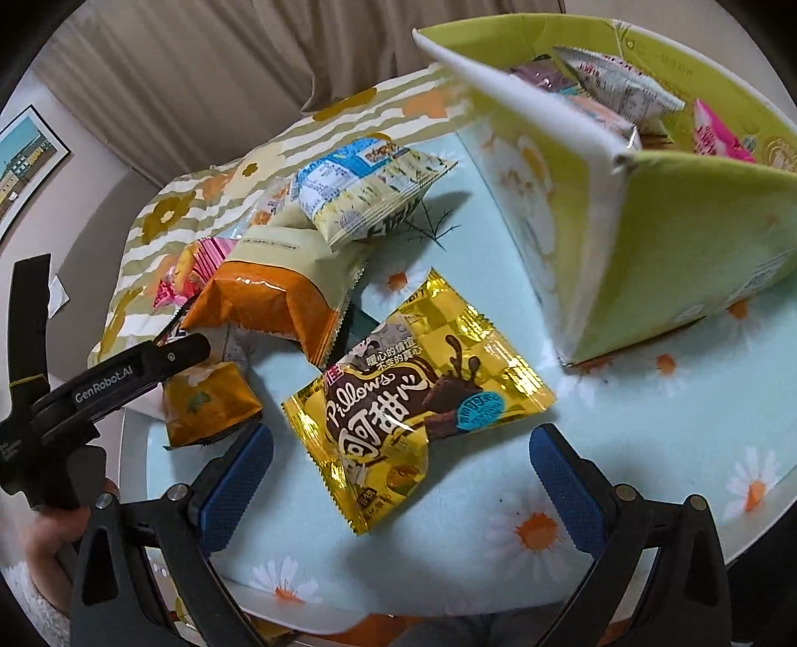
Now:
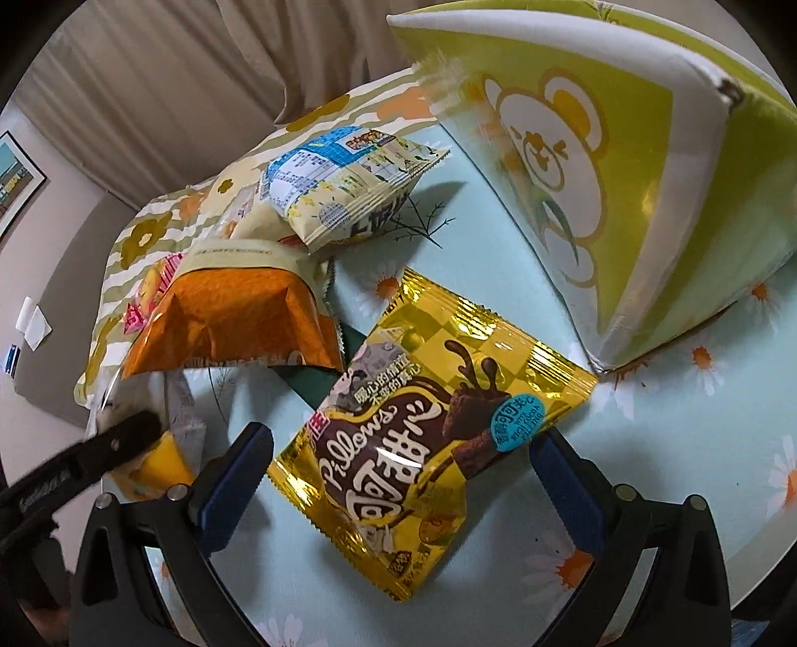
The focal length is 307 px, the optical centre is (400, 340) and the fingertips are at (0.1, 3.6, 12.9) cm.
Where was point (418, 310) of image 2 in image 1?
[432, 305]
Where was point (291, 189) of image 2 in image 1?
[317, 197]
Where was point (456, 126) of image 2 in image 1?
[467, 137]
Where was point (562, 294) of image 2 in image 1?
[540, 295]
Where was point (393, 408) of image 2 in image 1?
[392, 375]
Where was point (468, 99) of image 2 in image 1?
[477, 111]
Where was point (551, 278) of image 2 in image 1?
[532, 282]
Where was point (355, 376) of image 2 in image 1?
[371, 345]
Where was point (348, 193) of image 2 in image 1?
[365, 202]
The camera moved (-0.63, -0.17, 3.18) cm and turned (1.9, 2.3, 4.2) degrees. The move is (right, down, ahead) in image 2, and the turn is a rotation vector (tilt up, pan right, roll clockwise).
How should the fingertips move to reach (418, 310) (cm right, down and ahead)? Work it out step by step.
Match in image 1: (432, 305)
Lens distortion: small
Without the rotation = (432, 305) rotated by (-1.9, -2.3, -4.2) degrees = (417, 314)
Disparity in y = 314 - 310 = 4 px, too small to triangulate
Estimated depth ~ 11.7 cm
Right of the camera = (x - centre x) * depth / focal length = (418 - 400) * 11.7 / 307 = 0.7 cm
Down from the camera = (y - centre y) * depth / focal length = (310 - 340) * 11.7 / 307 = -1.1 cm
Offset = (right, down, depth) - fingertips = (0.7, -1.1, 11.7) - (0.1, 3.6, 12.9) = (0.6, -4.7, -1.2) cm
Between the fingers? no
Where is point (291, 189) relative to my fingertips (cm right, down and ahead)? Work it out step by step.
Match in image 1: (317, 197)
Lens distortion: too large to triangulate
Estimated depth ~ 13.9 cm
Right of the camera ~ -5.7 cm
Down from the camera ~ -7.9 cm
Offset = (right, down, depth) - fingertips = (-5.7, -7.9, 13.9) - (0.1, 3.6, 12.9) = (-5.8, -11.5, 1.0) cm
Between the fingers? no
